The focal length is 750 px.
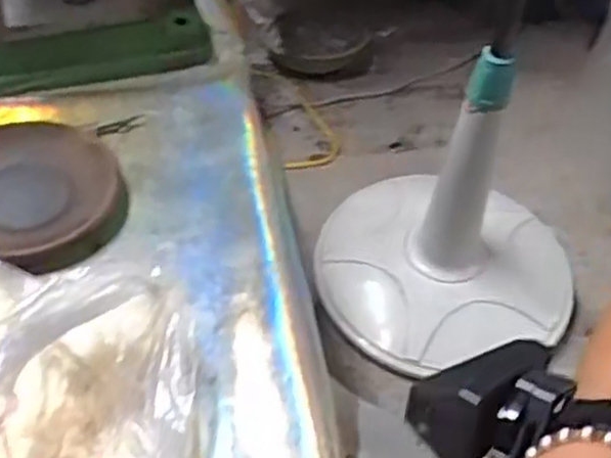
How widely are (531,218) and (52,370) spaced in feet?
3.09

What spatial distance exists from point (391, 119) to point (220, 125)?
0.96m

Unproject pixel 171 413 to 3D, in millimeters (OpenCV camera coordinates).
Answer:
(-61, 84, 338)

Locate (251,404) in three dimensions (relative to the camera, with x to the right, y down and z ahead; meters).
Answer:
(-0.027, 0.088, 0.373)

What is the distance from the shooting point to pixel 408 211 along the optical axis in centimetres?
112.8

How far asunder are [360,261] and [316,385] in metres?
0.70

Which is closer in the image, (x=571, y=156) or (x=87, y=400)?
(x=87, y=400)

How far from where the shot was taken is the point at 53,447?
0.35 m

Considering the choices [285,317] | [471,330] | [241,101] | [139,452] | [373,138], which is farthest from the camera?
[373,138]

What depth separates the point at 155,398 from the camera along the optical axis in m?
0.35

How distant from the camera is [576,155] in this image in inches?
45.34

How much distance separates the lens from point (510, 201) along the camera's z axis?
3.837 feet

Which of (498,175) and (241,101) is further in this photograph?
(498,175)

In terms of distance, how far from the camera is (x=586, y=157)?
1.16m

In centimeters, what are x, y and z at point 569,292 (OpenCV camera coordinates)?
(37.2, 9.0, 107.4)

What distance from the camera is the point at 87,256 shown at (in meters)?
0.42

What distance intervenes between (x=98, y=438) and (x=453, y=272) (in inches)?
30.10

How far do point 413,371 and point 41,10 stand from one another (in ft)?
2.19

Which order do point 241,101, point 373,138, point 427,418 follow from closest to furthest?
point 427,418 → point 241,101 → point 373,138

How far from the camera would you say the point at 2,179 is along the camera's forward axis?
45.0cm

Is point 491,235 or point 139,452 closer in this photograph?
point 139,452

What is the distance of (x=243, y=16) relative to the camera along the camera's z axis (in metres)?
1.48

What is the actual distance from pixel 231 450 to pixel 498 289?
76.4cm
